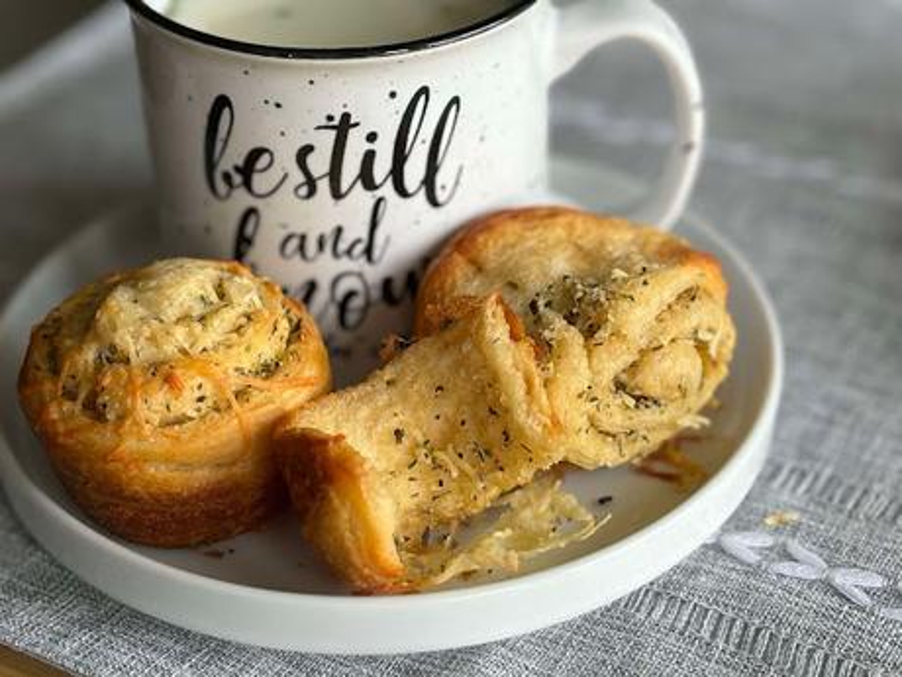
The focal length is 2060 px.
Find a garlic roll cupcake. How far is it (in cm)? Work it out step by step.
Pixel: (173, 397)
Edge pixels: (71, 491), (283, 295)
Size in pixels = √((283 - 71)² + (491 - 295)²) = 289 px
True size ≈ 6.0 cm
Depth = focal length · true size / size in pixels = 2060 · 6.0 / 289 = 42.8 cm
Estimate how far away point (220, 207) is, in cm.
47.2
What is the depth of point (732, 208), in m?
0.58
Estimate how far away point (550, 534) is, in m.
0.43
